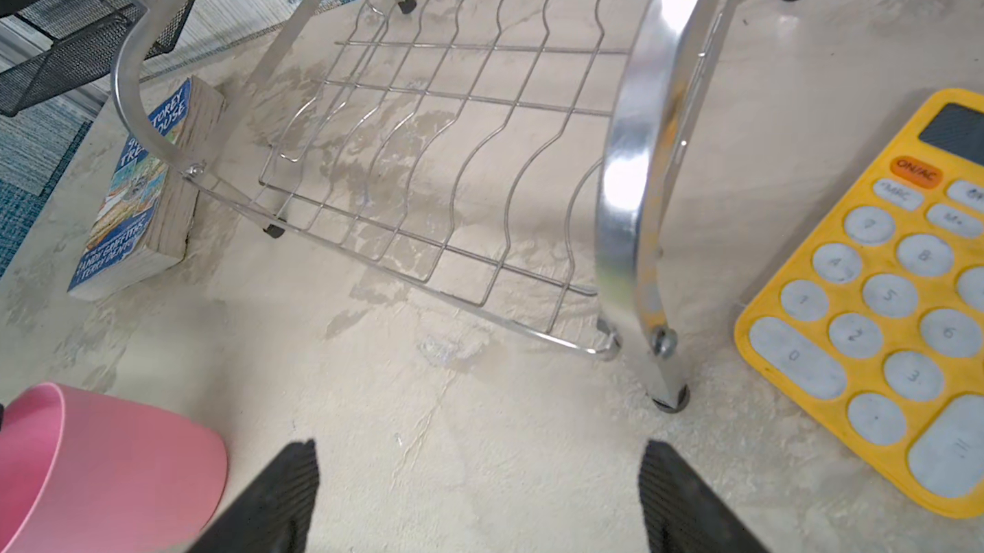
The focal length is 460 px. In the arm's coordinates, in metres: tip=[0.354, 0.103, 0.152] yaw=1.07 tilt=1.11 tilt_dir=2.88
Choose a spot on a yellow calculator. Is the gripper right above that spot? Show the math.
Yellow calculator: at (944, 322)
Going straight down, the gripper lands at: (613, 508)
Offset right in the image ≈ 0.129 m
Offset up in the image ≈ 0.049 m
Image right, in the arm's axes = (cos(yaw), sin(yaw)) = (cos(1.07), sin(1.07)) = (0.480, 0.877)
Image up, in the arm's axes = (-sin(yaw), cos(yaw)) = (-0.877, 0.480)
Move = offset right × image right + offset up × image up = 0.129 × (0.480, 0.877) + 0.049 × (-0.877, 0.480) = (0.019, 0.137) m
New position = tip + move = (0.354, 0.103) + (0.019, 0.137) = (0.373, 0.240) m
Distance to move = √(0.019² + 0.137²) = 0.138 m
Lined up (within 0.02 m)? 0.138 ≥ 0.02, so no
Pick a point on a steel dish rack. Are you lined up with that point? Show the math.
Steel dish rack: at (477, 154)
Going straight down, the gripper lands at: (613, 508)
Offset right in the image ≈ -0.058 m
Offset up in the image ≈ 0.198 m
Image right, in the arm's axes = (cos(yaw), sin(yaw)) = (cos(1.07), sin(1.07)) = (0.480, 0.877)
Image up, in the arm's axes = (-sin(yaw), cos(yaw)) = (-0.877, 0.480)
Move = offset right × image right + offset up × image up = -0.058 × (0.480, 0.877) + 0.198 × (-0.877, 0.480) = (-0.201, 0.044) m
New position = tip + move = (0.354, 0.103) + (-0.201, 0.044) = (0.153, 0.147) m
Distance to move = √((-0.201)² + 0.044²) = 0.206 m
Lined up (within 0.02 m)? 0.206 ≥ 0.02, so no
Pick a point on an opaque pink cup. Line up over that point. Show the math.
Opaque pink cup: at (97, 477)
Going straight down, the gripper lands at: (613, 508)
Offset right in the image ≈ -0.228 m
Offset up in the image ≈ 0.015 m
Image right, in the arm's axes = (cos(yaw), sin(yaw)) = (cos(1.07), sin(1.07)) = (0.480, 0.877)
Image up, in the arm's axes = (-sin(yaw), cos(yaw)) = (-0.877, 0.480)
Move = offset right × image right + offset up × image up = -0.228 × (0.480, 0.877) + 0.015 × (-0.877, 0.480) = (-0.123, -0.193) m
New position = tip + move = (0.354, 0.103) + (-0.123, -0.193) = (0.231, -0.090) m
Distance to move = √((-0.123)² + (-0.193)²) = 0.229 m
Lined up before moving (within 0.02 m)? 0.229 ≥ 0.02, so no
